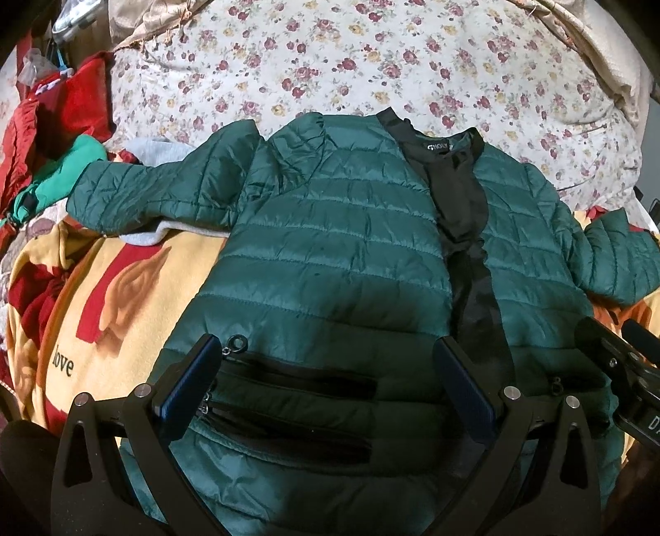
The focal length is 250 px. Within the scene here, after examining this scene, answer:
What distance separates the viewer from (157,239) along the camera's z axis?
0.265 metres

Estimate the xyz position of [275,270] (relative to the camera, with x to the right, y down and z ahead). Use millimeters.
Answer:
(-42, 0, 206)

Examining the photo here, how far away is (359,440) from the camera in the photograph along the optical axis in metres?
0.122

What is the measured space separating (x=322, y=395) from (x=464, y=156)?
35.4 cm

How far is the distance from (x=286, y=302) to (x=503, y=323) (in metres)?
0.179

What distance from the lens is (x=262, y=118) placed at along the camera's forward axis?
375mm

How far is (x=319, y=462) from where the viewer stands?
112 mm

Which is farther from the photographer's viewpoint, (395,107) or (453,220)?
(395,107)

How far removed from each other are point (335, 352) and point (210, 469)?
114mm

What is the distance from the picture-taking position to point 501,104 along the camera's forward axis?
32.1 cm

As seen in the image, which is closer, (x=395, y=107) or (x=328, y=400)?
(x=328, y=400)

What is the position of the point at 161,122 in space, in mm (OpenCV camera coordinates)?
(-349, -312, 385)

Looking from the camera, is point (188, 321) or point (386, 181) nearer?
point (188, 321)

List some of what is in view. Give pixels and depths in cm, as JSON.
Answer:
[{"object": "floral quilt", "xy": [371, 66], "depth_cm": 32.5}, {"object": "pocket zipper", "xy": [237, 344], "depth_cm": 16.2}, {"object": "yellow cartoon blanket", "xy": [120, 297], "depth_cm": 21.2}, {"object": "green quilted jacket", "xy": [330, 256], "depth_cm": 21.8}]

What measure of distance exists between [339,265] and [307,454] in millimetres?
146

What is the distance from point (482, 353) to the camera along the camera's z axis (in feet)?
0.511

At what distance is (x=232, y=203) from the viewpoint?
0.257 m

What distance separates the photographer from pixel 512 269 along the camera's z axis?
0.725 ft
